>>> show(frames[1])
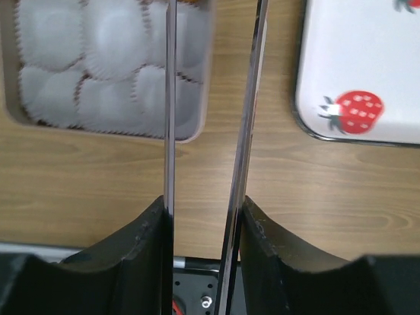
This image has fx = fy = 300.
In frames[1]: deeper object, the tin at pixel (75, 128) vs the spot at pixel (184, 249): The spot at pixel (184, 249)
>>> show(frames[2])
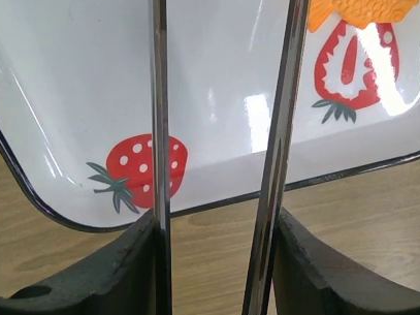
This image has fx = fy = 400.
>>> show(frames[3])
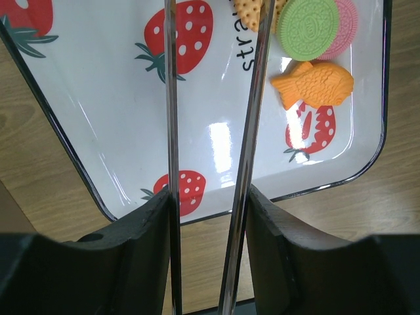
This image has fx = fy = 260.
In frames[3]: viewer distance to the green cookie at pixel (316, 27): 18cm
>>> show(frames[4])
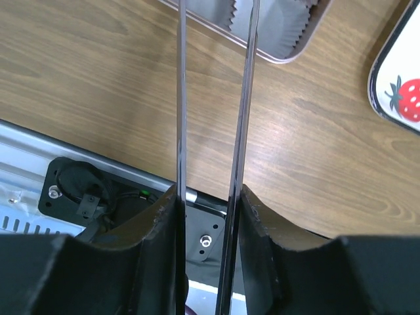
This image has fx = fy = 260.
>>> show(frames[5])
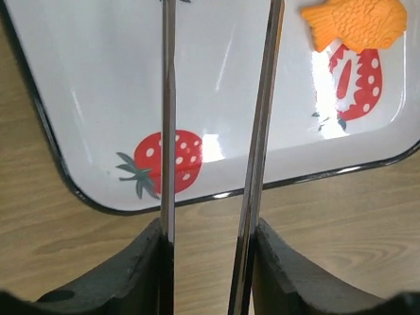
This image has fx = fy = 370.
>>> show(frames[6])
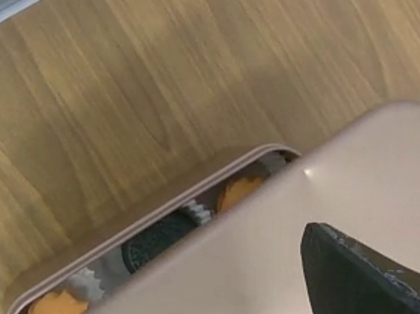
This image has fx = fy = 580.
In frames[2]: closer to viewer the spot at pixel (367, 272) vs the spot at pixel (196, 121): The spot at pixel (367, 272)
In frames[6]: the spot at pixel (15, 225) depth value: 32cm
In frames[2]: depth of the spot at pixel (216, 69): 22cm
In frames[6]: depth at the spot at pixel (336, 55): 40cm
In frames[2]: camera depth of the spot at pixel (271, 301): 30cm
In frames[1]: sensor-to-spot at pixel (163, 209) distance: 12cm
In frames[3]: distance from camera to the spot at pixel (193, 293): 32cm
